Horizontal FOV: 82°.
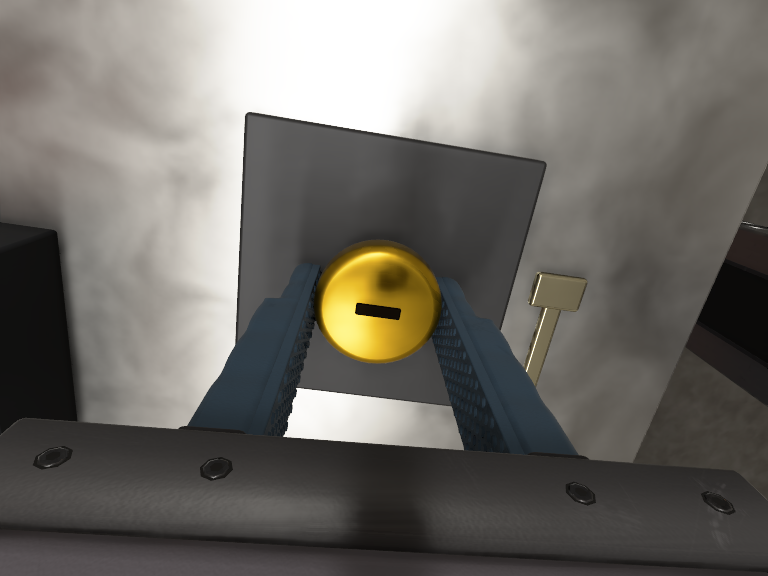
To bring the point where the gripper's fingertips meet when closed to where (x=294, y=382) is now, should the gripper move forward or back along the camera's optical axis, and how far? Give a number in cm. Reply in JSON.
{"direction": "back", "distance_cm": 7.2}

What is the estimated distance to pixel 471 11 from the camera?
17.7cm

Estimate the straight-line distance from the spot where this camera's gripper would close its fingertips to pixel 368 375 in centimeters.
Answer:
4.5

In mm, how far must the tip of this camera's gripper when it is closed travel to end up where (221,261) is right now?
76

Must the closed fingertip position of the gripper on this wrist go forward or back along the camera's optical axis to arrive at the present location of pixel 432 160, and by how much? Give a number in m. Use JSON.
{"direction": "back", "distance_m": 0.021}

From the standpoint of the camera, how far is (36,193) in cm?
19.8

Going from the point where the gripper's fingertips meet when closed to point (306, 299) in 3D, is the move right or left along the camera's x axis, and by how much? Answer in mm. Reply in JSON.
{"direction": "left", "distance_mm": 25}

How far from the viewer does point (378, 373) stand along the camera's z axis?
0.224 m

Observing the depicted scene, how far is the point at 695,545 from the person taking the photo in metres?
0.065

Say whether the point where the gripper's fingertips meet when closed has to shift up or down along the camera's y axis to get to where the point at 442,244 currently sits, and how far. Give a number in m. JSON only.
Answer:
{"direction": "up", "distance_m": 0.023}

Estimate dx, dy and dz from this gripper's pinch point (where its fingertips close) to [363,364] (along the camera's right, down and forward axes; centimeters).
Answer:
(-0.6, 3.6, 1.4)

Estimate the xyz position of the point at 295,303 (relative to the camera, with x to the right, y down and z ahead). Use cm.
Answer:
(-3.1, 0.6, 15.6)

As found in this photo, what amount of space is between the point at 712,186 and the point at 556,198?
0.238ft

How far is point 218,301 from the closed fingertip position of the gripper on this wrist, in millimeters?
79

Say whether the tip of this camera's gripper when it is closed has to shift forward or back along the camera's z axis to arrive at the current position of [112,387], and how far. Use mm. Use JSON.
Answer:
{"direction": "forward", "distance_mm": 27}

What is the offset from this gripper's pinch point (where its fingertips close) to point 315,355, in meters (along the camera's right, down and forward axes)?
(-0.030, 0.031, 0.011)

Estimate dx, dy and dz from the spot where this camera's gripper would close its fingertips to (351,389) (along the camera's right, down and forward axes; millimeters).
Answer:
(-13, 50, 19)

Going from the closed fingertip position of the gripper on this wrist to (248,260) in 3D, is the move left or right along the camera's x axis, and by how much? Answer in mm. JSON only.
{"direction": "left", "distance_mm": 58}

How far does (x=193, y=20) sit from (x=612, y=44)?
0.171m

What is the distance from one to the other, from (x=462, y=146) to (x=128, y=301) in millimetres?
178
